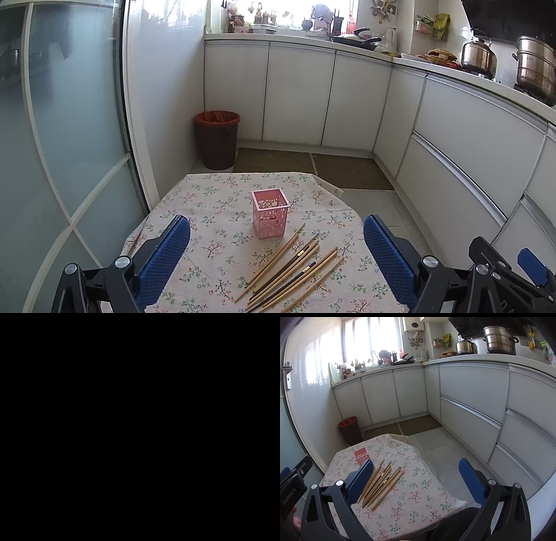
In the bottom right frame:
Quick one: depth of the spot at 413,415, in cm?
I'd say 153.4 centimeters.
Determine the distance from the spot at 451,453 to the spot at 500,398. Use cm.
Approximately 62.5 centimeters.
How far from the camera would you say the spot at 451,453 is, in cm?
About 89.6 centimeters.
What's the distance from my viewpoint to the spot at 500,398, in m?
Somewhere near 0.412 meters.
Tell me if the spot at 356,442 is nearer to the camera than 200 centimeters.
yes
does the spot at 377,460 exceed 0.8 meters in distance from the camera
no
